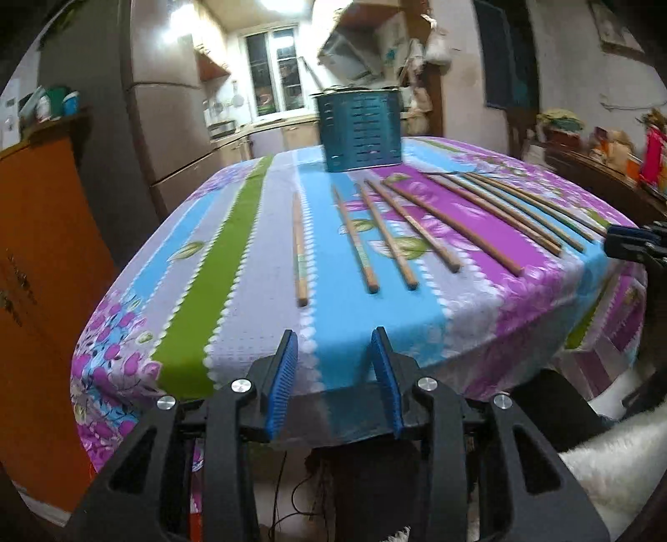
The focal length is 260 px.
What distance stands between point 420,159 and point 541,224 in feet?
0.96

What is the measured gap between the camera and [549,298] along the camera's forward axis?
5.69 inches

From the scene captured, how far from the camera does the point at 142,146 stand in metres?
0.53

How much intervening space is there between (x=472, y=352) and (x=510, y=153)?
77.29 inches

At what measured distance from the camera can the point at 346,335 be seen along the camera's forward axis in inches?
5.22

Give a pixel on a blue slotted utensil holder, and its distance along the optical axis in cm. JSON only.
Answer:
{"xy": [360, 131], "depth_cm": 37.5}

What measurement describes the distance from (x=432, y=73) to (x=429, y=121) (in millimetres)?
333

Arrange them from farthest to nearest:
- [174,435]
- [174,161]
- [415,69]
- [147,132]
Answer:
[415,69] → [174,161] → [147,132] → [174,435]

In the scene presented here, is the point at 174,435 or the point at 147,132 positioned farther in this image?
the point at 147,132

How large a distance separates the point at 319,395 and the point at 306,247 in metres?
0.12

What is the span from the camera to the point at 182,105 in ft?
2.31

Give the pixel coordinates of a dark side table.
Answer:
(604, 175)

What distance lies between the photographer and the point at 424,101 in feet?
4.00

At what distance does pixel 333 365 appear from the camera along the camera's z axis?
0.422 ft

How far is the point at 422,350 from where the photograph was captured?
0.13 metres

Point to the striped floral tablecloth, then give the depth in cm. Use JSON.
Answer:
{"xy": [234, 259], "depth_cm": 21.6}

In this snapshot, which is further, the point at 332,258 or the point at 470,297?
the point at 332,258

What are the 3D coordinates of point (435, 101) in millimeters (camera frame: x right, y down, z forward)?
(605, -1056, 1195)

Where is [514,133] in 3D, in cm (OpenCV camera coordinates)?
(129.5, -102.7, 128.6)

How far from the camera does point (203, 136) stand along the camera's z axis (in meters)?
0.93
